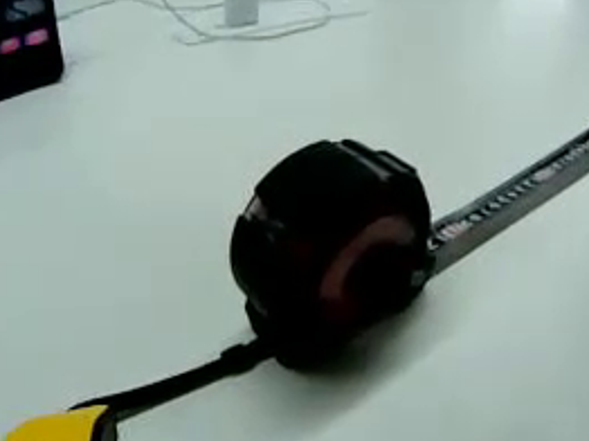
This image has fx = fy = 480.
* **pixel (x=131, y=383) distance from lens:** 20 centimeters
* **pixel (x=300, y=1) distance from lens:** 71 centimeters
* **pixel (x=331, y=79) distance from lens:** 46 centimeters
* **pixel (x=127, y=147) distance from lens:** 36 centimeters
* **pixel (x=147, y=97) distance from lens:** 43 centimeters
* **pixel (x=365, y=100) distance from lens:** 42 centimeters
